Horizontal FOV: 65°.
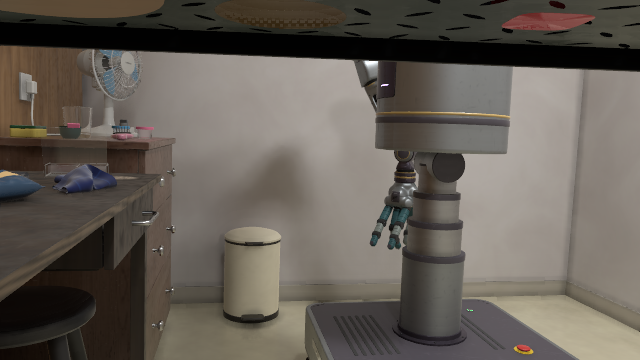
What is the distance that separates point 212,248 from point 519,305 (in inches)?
60.78

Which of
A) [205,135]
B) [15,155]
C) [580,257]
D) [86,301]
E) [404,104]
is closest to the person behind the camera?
[86,301]

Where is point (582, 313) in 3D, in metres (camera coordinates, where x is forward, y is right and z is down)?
(2.454, 1.271, 0.646)

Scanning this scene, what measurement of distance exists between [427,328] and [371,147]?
4.153ft

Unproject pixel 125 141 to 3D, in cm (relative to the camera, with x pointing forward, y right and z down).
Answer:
(136.6, -52.4, -10.4)

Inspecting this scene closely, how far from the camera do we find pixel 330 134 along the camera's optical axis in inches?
95.94

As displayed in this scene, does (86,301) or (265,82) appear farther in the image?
(265,82)

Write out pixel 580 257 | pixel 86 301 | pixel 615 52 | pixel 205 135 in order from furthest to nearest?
pixel 580 257 > pixel 205 135 > pixel 86 301 > pixel 615 52

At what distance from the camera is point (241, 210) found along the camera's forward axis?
2397 mm

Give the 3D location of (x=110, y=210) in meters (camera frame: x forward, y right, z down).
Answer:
(0.751, -0.311, 0.045)

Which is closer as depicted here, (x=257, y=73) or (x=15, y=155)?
(x=15, y=155)

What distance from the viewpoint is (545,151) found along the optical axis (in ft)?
8.684

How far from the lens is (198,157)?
2.338 meters

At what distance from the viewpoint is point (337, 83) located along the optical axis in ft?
7.936

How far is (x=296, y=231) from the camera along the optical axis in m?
2.454

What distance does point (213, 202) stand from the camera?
237.0 cm

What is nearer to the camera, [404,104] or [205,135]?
[404,104]

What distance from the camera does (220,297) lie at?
2.409 meters

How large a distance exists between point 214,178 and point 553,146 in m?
1.746

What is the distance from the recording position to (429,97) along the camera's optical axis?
47.48 inches

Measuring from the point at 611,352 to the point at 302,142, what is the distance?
61.55 inches

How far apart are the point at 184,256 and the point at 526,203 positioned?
69.14 inches

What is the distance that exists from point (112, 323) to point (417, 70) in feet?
3.509
